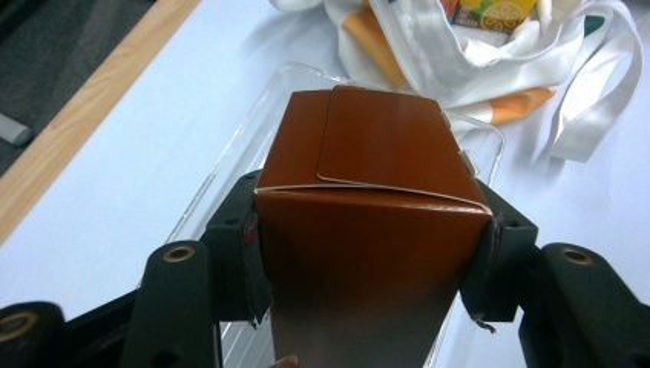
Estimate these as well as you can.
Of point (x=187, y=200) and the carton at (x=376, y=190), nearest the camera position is the carton at (x=376, y=190).
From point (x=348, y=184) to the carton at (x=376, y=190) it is 0.7 centimetres.
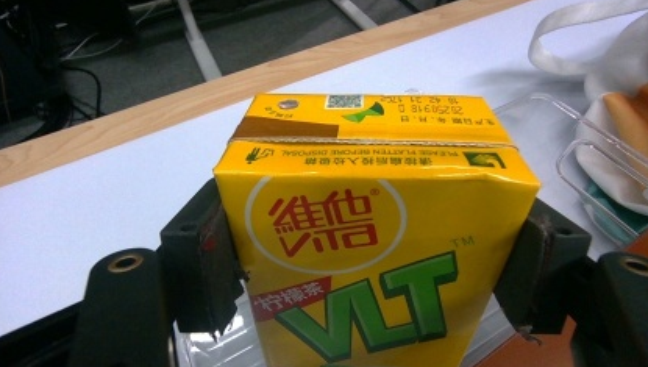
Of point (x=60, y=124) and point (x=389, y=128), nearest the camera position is point (x=389, y=128).
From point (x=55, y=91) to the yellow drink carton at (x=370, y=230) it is 155.4 centimetres.
